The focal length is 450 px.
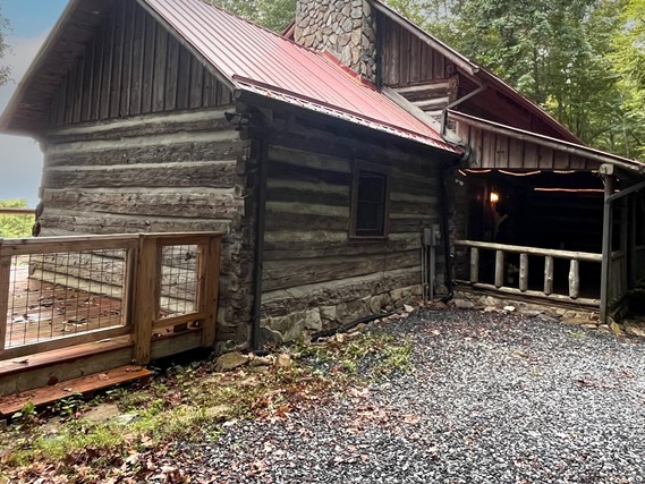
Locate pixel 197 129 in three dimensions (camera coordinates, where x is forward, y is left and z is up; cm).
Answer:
(648, 179, 168)

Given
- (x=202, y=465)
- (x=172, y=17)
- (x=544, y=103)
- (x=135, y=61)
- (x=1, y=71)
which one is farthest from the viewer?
(x=544, y=103)

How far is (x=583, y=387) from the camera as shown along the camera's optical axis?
5354 mm

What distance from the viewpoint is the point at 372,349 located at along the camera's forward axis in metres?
6.63

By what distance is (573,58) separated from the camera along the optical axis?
17.0 meters

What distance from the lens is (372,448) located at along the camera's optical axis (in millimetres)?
4026

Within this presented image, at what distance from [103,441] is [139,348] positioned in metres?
1.41

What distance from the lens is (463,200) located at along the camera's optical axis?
1008 cm

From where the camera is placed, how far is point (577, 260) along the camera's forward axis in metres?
8.25

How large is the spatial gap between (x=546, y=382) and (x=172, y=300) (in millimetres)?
4928

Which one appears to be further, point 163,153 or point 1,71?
point 1,71

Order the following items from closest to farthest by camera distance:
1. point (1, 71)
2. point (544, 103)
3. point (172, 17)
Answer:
1. point (172, 17)
2. point (1, 71)
3. point (544, 103)

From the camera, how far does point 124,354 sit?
206 inches

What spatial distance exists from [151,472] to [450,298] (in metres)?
7.16

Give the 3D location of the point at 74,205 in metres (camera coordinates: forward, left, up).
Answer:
(8.47, 4.46, 0.75)

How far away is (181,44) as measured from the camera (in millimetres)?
6409

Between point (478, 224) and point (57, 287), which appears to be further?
point (478, 224)

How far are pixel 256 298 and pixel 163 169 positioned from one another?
257 cm

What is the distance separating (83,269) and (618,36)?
57.3ft

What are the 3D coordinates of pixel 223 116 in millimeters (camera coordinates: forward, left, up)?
(6149, 1353, 1798)

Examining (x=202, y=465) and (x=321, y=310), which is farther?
(x=321, y=310)

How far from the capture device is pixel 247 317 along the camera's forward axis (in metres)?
6.14

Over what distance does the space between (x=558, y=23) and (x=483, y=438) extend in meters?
18.3
